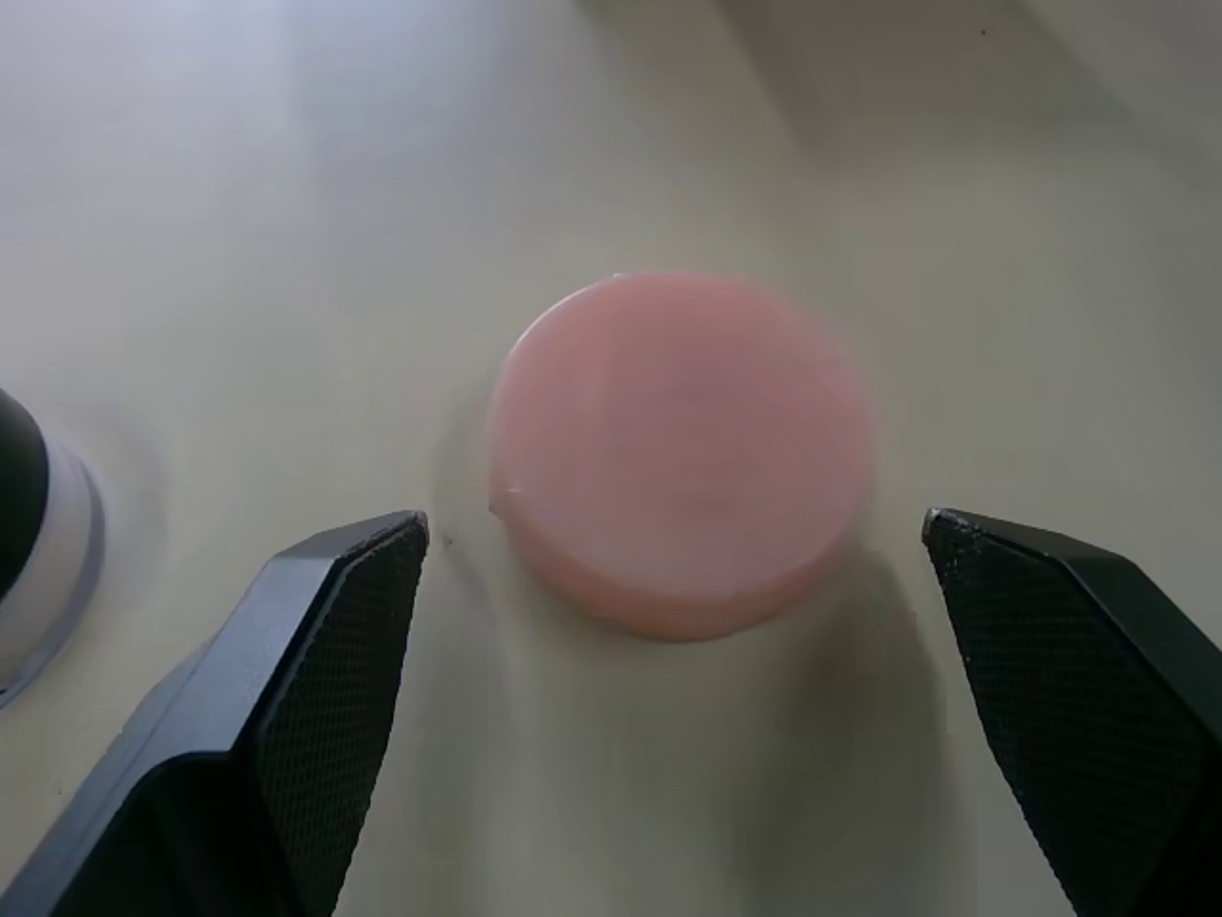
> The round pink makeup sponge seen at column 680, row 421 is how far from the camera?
The range from the camera to the round pink makeup sponge seen at column 680, row 421 is 10.2 centimetres.
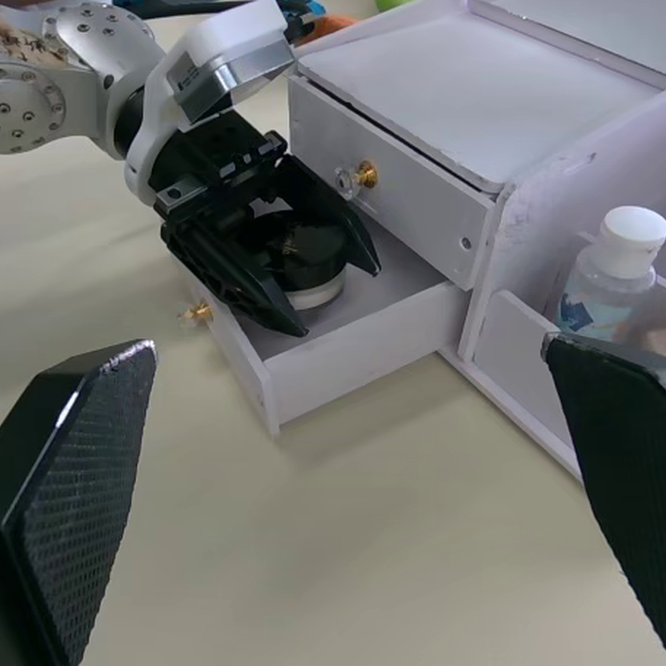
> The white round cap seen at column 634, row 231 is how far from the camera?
The range from the camera to the white round cap seen at column 634, row 231 is 21.9 centimetres.
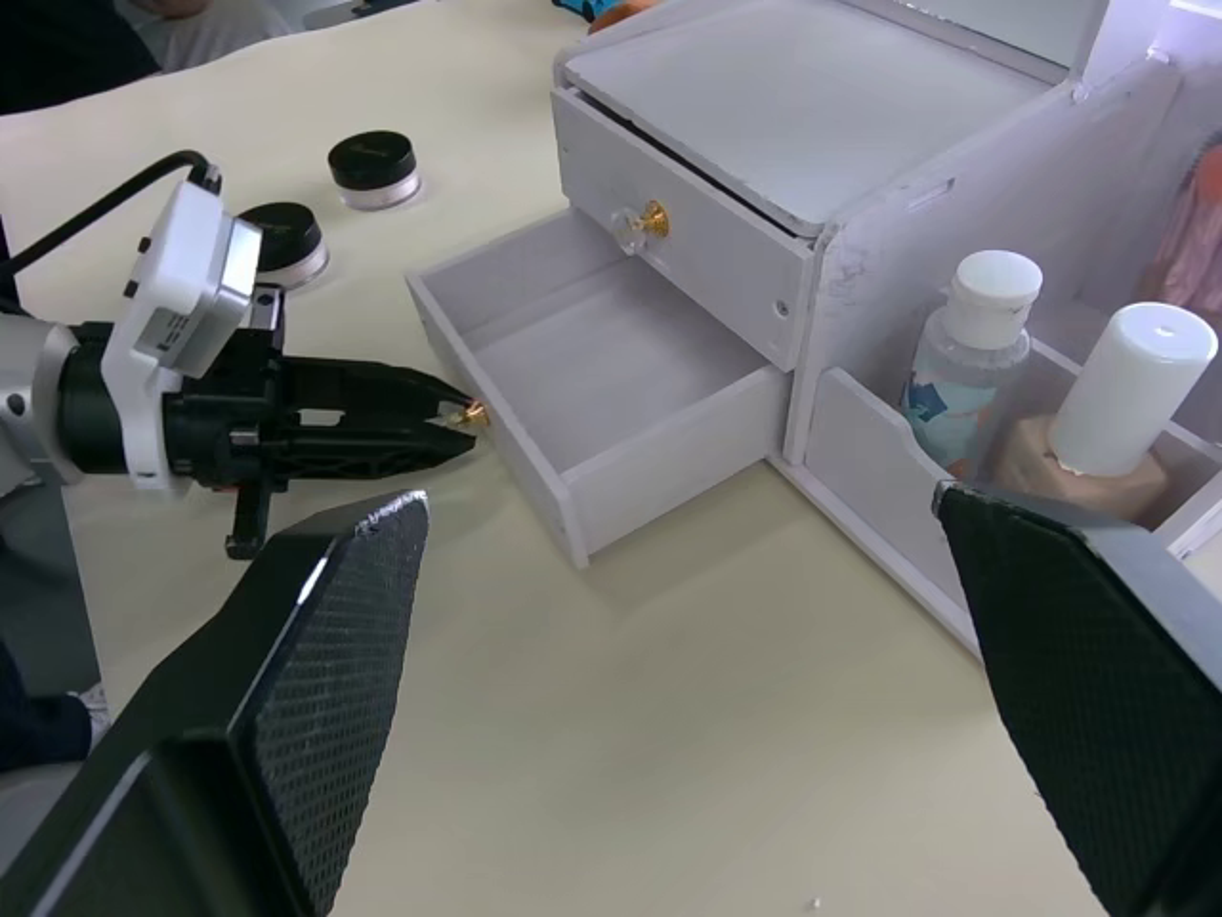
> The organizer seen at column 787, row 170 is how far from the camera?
The range from the camera to the organizer seen at column 787, row 170 is 24.0 centimetres.
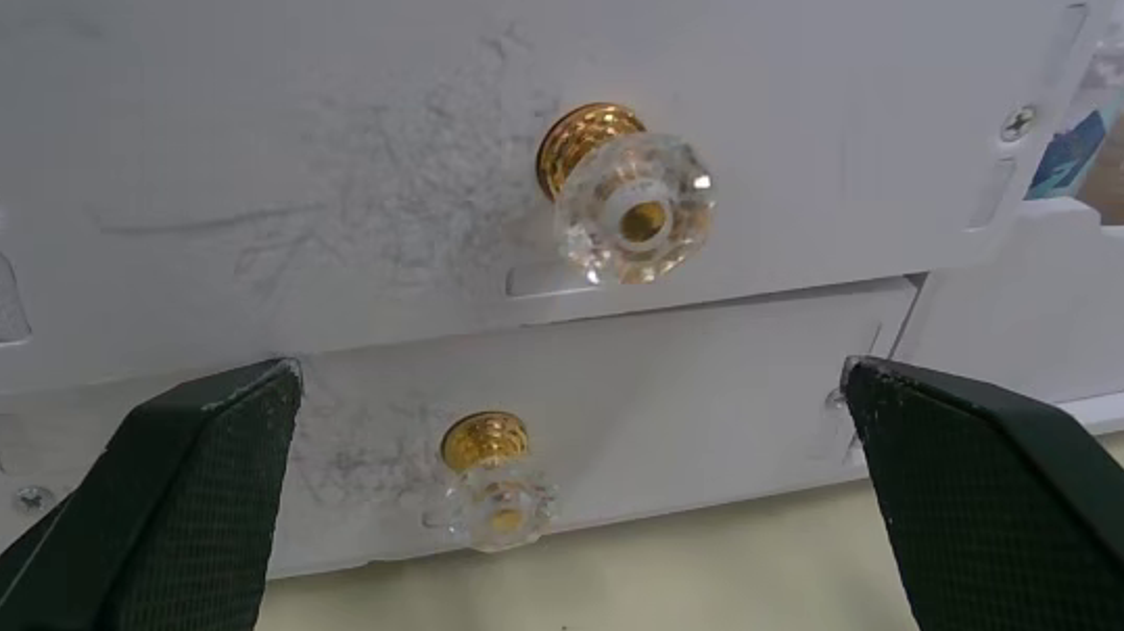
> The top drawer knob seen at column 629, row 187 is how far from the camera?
The range from the camera to the top drawer knob seen at column 629, row 187 is 8.6 centimetres.
